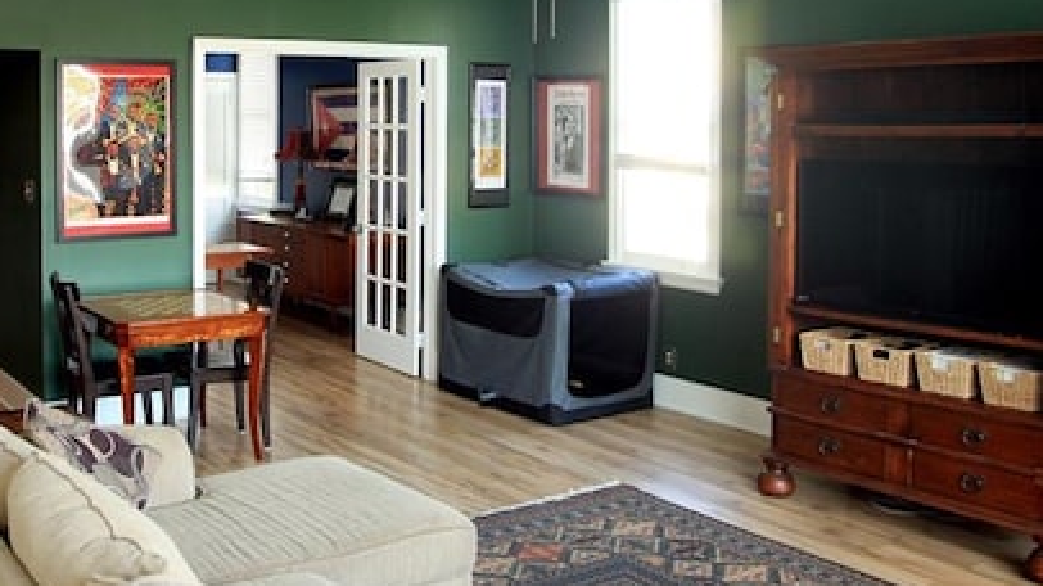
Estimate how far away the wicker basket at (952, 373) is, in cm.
448.4
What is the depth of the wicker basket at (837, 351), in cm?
489.5
